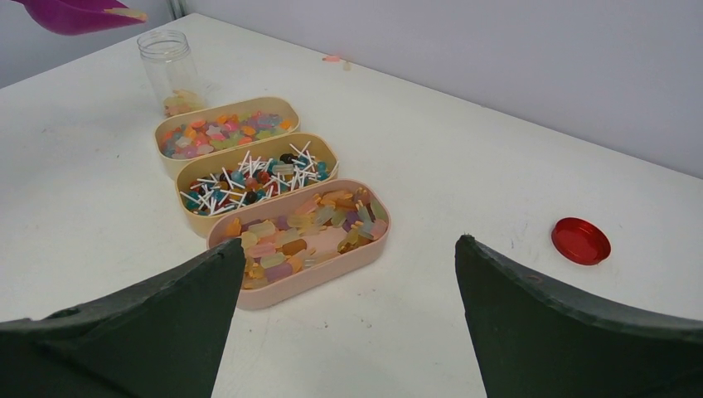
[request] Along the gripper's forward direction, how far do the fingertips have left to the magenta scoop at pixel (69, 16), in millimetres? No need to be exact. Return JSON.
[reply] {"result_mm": 294}
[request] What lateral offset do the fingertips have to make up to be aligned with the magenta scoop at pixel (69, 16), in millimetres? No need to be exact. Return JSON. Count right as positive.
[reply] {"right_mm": -287}
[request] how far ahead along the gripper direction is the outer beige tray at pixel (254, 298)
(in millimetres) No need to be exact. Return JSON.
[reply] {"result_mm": 61}
